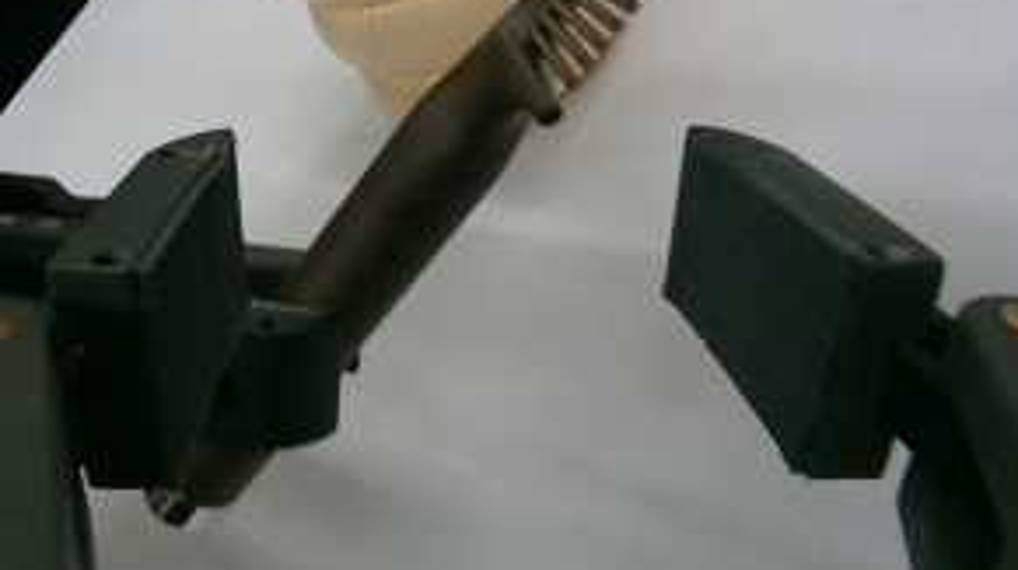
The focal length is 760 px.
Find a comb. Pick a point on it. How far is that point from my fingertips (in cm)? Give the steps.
Where the fingertips would meet: at (464, 243), depth ≈ 11.2 cm
Comb: at (446, 155), depth ≈ 12.2 cm
Forward = object depth - fingertip depth = 12.2 - 11.2 = 1.0 cm
Right of the fingertips ≈ -0.2 cm
Down from the fingertips ≈ -1.3 cm
Total distance = √(forward² + right² + down²) = √(1.0² + (-0.2)² + (-1.3)²) = 1.7 cm
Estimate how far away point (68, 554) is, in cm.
4.9
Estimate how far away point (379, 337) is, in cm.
24.1
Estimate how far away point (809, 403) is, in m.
0.08
